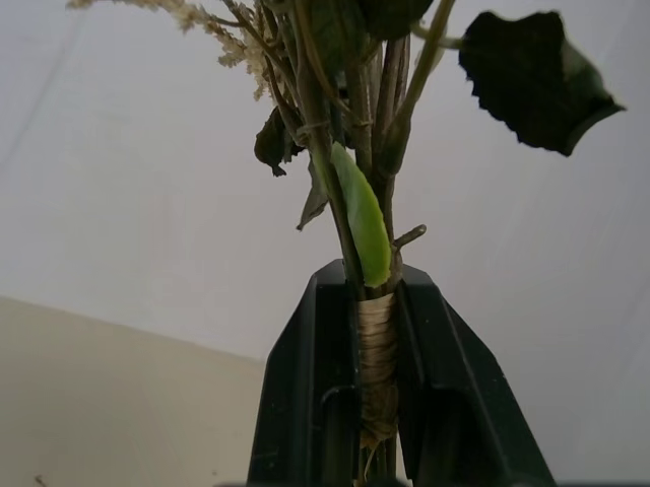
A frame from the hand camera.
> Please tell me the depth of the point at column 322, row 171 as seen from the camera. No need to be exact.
The point at column 322, row 171 lies at roughly 7 centimetres from the camera.
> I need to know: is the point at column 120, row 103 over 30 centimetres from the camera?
yes
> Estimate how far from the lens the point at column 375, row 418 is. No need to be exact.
The point at column 375, row 418 lies at roughly 7 centimetres from the camera.
